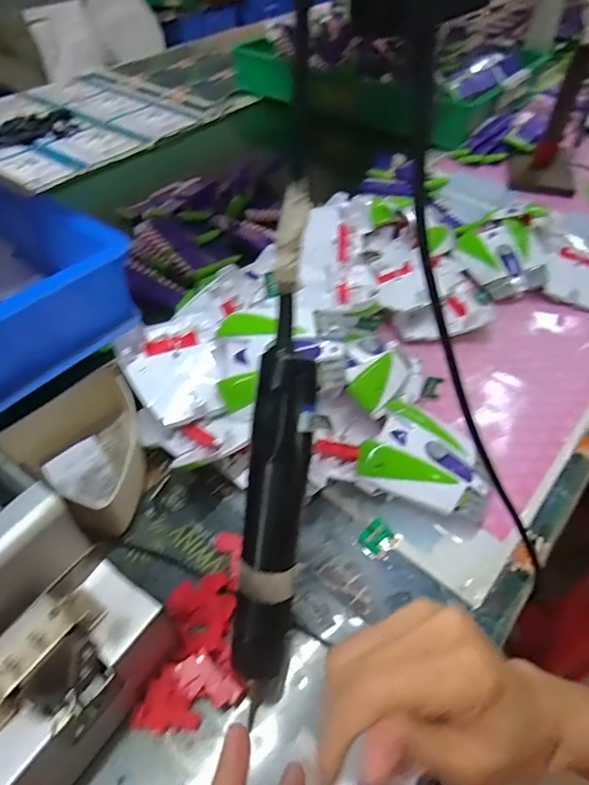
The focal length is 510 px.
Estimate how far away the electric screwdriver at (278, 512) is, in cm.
31.1
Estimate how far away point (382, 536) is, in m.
0.402
